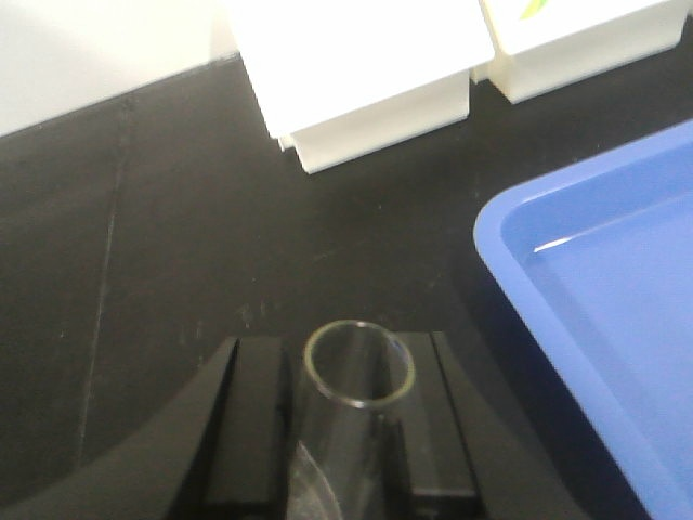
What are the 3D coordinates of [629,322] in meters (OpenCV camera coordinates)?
(0.143, 0.040, 0.254)

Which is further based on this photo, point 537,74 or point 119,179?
point 119,179

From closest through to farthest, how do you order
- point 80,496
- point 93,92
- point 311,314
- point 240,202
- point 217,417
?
1. point 80,496
2. point 217,417
3. point 311,314
4. point 240,202
5. point 93,92

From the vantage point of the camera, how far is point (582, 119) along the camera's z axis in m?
0.36

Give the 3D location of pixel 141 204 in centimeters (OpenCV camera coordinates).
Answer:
(-15.8, -2.8, 44.5)

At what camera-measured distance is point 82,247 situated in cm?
42.3

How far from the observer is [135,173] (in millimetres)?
483

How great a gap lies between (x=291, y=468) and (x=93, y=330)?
301 millimetres

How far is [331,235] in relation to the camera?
35.2 cm

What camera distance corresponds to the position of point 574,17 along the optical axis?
0.34m

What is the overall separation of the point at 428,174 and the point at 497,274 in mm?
133

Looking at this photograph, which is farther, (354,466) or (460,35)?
(460,35)

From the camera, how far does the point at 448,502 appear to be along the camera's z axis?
6.9 cm

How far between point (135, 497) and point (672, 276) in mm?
279

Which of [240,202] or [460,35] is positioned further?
[240,202]

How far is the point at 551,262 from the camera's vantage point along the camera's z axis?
0.28m

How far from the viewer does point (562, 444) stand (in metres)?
0.22

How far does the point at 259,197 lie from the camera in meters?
0.41

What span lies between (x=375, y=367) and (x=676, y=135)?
270 millimetres

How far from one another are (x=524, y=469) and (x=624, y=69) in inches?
15.73

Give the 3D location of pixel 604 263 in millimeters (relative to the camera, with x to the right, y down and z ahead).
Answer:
(143, 14, 278)

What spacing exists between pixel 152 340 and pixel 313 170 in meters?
0.16

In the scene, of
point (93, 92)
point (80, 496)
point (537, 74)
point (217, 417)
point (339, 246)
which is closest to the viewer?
point (80, 496)
